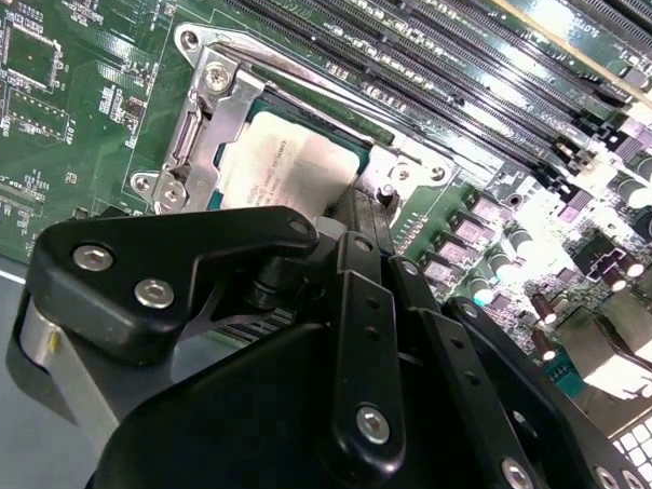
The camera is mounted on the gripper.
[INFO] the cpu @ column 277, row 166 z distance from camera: 14.9 cm
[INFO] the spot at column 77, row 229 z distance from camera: 7.5 cm
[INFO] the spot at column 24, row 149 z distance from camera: 15.8 cm
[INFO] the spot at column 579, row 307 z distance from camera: 18.7 cm
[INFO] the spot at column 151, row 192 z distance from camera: 16.4 cm
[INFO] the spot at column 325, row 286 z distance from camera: 10.1 cm
